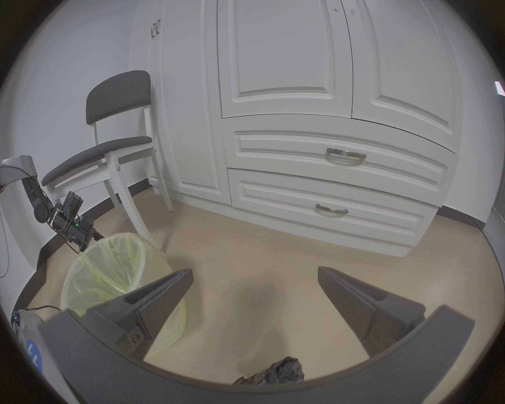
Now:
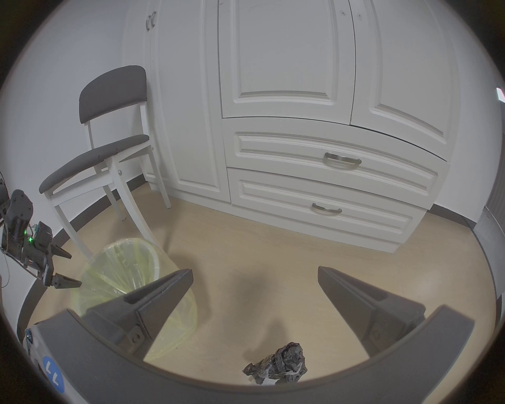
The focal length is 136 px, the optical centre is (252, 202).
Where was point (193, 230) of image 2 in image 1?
[193, 232]
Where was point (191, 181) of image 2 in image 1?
[192, 183]
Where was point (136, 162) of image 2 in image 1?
[140, 166]
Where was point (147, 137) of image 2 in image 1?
[150, 139]
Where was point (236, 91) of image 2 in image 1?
[235, 90]
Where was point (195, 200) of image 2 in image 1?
[196, 203]
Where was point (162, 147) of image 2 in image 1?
[165, 150]
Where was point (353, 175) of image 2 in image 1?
[358, 171]
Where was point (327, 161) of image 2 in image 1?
[330, 157]
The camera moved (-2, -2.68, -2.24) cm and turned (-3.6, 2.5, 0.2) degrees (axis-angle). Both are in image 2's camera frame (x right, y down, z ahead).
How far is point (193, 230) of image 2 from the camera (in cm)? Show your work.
Match in image 1: (193, 232)
Lens distortion: small
With the camera's turn undone = (193, 232) rotated by (3.6, -2.5, -0.2) degrees = (187, 224)
Shift in x = 187 - 193 = -6 px, too small to triangulate
Depth ≈ 60.7 cm
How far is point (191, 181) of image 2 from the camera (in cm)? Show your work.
Match in image 1: (192, 183)
Lens distortion: small
With the camera's turn undone = (192, 183) rotated by (3.6, -2.5, -0.2) degrees = (184, 174)
Shift in x = 184 - 191 = -7 px, too small to triangulate
Depth ≈ 66.9 cm
